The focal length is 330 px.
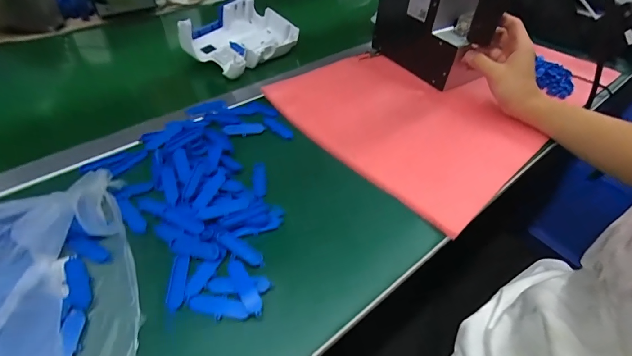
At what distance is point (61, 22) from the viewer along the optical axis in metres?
0.759

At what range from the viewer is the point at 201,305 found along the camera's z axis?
0.929 ft

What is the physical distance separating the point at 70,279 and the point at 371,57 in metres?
0.537

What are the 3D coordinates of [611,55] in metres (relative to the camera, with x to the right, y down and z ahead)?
(0.565, -0.234, 0.624)

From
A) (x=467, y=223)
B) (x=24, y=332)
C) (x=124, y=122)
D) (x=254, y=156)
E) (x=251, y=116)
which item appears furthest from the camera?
(x=124, y=122)

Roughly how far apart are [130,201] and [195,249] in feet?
0.355

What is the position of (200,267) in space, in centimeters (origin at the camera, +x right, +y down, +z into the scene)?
(-10.9, 8.4, 30.8)

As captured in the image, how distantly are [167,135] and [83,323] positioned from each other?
243 millimetres

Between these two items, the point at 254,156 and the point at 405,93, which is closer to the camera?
the point at 254,156

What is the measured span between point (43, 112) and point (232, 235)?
0.805 m

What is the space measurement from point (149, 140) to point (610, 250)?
0.513 m

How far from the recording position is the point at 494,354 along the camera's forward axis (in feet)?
1.218

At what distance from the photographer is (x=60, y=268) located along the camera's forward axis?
30.2 cm

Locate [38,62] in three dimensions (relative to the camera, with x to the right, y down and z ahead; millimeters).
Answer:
(-594, -247, 700)

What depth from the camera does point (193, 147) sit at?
1.381ft

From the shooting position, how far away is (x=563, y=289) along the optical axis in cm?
38.3

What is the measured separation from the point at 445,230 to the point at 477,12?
29.9 cm

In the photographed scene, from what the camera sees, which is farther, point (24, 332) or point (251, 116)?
point (251, 116)

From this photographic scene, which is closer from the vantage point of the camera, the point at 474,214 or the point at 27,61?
the point at 474,214

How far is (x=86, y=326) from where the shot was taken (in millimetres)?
273

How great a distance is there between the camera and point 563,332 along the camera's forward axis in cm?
30.0

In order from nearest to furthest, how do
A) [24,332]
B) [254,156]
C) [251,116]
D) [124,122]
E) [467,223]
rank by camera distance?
[24,332]
[467,223]
[254,156]
[251,116]
[124,122]

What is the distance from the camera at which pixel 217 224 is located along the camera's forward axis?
1.106 feet
